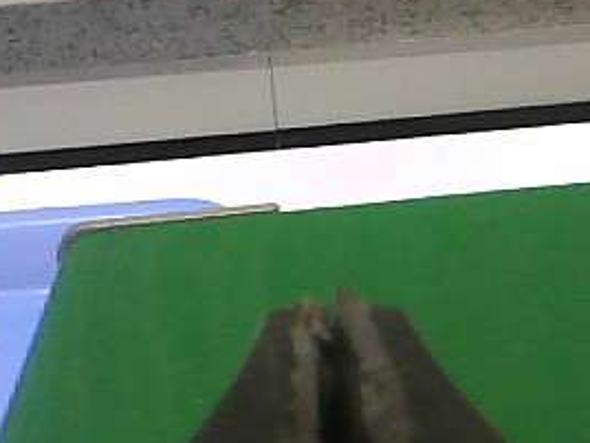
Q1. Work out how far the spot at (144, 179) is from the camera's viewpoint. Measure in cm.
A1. The spot at (144, 179) sits about 55.2cm away.

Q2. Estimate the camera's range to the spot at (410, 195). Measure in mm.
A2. 506mm from the camera.

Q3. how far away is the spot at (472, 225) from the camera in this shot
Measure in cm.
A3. 36.1cm.

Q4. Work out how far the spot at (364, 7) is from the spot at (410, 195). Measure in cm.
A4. Roughly 10.1cm.

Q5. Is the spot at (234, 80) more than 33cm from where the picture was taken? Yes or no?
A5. yes

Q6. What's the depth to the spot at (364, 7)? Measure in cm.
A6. 53.5cm.

